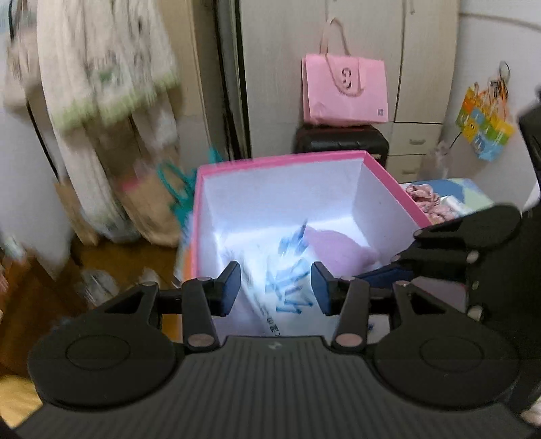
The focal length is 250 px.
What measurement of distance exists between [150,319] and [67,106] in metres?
0.645

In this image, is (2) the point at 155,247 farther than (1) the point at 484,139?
Yes

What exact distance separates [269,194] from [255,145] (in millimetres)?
796

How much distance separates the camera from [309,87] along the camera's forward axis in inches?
32.33

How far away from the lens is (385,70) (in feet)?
2.898

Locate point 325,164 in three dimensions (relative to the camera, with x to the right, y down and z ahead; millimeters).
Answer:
(62, -52, 296)

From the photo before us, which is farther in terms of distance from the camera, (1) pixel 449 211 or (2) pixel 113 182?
(2) pixel 113 182

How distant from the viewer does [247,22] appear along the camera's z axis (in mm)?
726

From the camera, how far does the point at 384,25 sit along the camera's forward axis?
751 millimetres

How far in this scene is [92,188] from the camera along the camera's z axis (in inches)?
24.29

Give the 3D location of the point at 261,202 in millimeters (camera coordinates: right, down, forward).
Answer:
(-14, -7, 316)

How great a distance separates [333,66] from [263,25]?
11.80 inches

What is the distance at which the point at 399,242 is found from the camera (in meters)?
0.247

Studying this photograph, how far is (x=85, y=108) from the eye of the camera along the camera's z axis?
461 millimetres

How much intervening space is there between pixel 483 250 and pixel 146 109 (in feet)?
3.556

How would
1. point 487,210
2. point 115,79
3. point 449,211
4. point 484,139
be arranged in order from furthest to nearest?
1. point 484,139
2. point 115,79
3. point 449,211
4. point 487,210

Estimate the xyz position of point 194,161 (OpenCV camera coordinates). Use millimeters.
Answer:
(-390, -234, 1201)

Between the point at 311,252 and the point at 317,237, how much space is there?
0.075ft

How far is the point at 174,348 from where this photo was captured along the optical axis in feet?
0.181

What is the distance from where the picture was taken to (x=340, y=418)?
0.108 feet

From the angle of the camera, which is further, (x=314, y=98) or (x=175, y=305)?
(x=314, y=98)

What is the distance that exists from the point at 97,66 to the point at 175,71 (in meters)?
0.355

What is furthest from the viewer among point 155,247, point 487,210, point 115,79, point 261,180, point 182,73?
point 155,247
